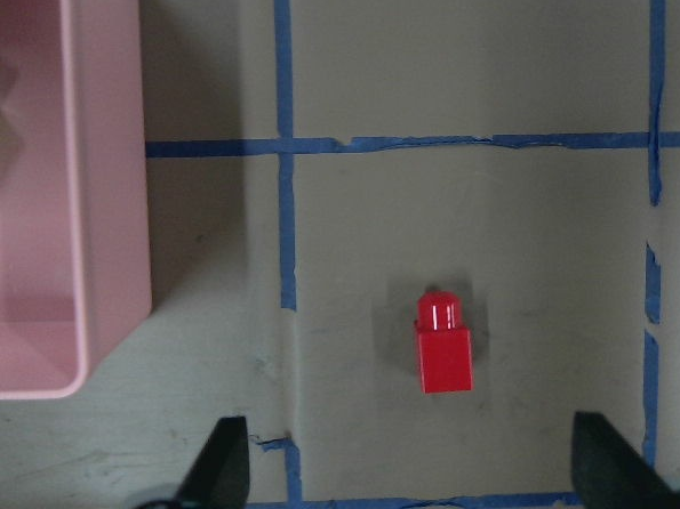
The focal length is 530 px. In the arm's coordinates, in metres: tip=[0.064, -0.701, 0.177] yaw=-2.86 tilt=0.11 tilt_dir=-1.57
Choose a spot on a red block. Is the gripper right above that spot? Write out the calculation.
Red block: pixel (442, 337)
Going straight down, the gripper lands at: (378, 322)
Gap right in the image ≈ 0.037 m
Gap up in the image ≈ -0.005 m
Image right, in the arm's axes = (cos(yaw), sin(yaw)) = (cos(-2.86), sin(-2.86)) = (-0.961, -0.278)
Image up, in the arm's axes = (-sin(yaw), cos(yaw)) = (0.278, -0.961)
Move = gap right × image right + gap up × image up = 0.037 × (-0.961, -0.278) + (-0.005) × (0.278, -0.961) = (-0.037, -0.005) m
New position = tip + move = (0.064, -0.701) + (-0.037, -0.005) = (0.027, -0.706) m
Distance to move = √((-0.037)² + (-0.005)²) = 0.037 m
Lined up (within 0.02 m)? 0.037 ≥ 0.02, so no
